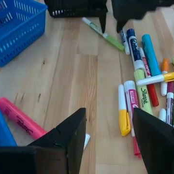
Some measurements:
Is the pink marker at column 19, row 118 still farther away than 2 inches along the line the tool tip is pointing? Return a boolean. true
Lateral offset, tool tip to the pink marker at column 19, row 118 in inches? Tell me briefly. 4.5 inches left or so.
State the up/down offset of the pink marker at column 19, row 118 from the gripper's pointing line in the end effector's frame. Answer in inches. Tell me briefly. Roughly 2.2 inches down.
